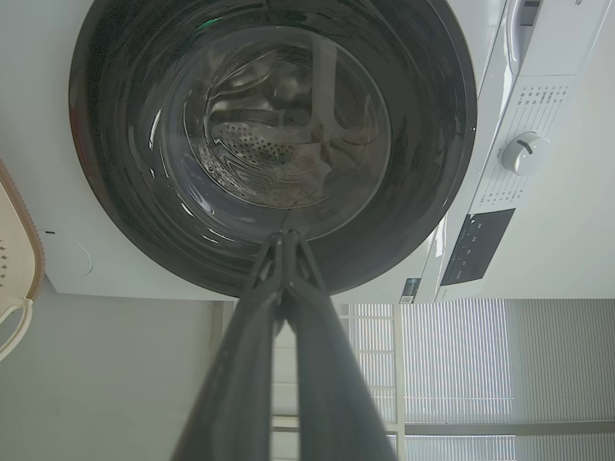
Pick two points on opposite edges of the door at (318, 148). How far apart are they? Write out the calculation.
Physical span ~ 49.3 cm
Opposite edges: (76, 148), (471, 148)
Span in pixels = 471 - 76 = 395 px
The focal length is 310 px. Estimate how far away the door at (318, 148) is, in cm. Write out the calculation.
Depth = focal length * physical span / span in pixels = 310 * 49.3 / 395 = 38.7 cm
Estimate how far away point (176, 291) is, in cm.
59.8
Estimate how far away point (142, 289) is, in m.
0.602
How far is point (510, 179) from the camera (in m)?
0.458
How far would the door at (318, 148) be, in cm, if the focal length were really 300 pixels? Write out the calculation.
Depth = focal length * physical span / span in pixels = 300 * 49.3 / 395 = 37.4 cm
